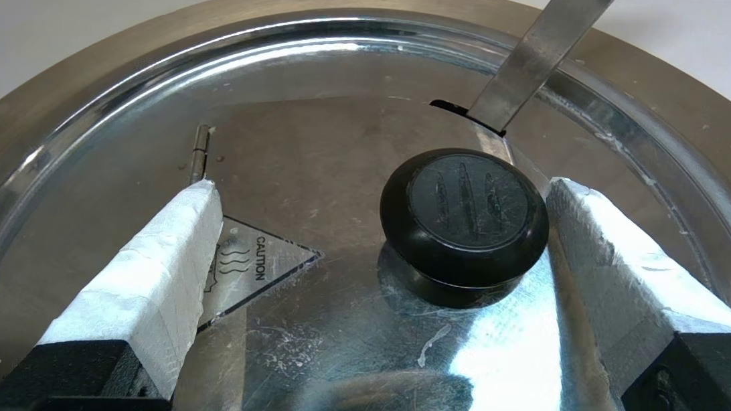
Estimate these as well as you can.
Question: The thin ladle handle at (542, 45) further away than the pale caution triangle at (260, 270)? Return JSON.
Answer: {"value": true}

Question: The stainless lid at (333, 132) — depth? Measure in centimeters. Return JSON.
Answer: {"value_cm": 15.7}

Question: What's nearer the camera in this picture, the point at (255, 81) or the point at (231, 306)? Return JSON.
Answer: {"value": "point at (231, 306)"}

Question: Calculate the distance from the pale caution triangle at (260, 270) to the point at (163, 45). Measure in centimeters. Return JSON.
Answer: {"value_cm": 12.0}

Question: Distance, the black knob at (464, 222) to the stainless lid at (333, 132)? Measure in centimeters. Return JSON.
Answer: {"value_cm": 6.7}

